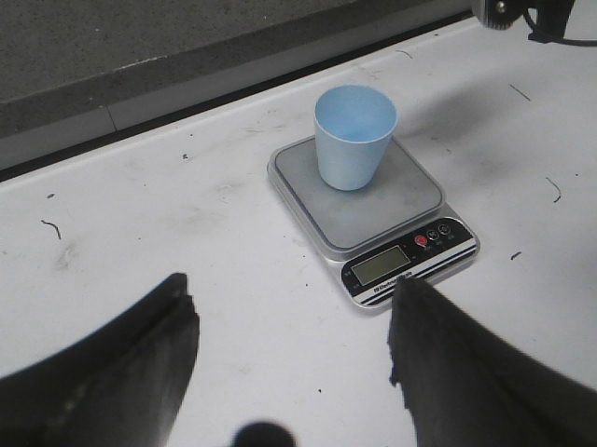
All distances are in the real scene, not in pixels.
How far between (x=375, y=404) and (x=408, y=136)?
31.8 cm

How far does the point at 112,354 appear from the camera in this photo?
0.254 feet

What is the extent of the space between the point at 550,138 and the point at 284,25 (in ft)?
1.15

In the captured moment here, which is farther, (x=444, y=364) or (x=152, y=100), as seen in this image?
(x=152, y=100)

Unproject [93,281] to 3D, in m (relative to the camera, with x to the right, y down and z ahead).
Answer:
(-0.194, 0.075, 0.435)

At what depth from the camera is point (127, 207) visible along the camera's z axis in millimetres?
488

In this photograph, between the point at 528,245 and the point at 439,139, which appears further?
the point at 439,139

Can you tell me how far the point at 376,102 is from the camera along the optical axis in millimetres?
426

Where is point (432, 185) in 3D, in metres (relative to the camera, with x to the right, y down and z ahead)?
(0.136, -0.017, 0.469)

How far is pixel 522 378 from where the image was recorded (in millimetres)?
73

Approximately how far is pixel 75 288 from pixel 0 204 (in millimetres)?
143

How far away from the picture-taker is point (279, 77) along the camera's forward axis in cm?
62.3

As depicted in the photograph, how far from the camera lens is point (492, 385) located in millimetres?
74

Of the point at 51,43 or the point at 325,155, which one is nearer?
the point at 325,155

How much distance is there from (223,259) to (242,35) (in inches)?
10.06

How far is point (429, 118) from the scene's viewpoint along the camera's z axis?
0.58 meters

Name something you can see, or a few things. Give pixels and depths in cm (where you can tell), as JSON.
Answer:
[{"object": "cup", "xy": [354, 134]}, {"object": "bare desk", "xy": [234, 279], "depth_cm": 43.9}, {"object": "scale", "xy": [374, 201], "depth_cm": 45.4}]

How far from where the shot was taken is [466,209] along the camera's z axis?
496 millimetres
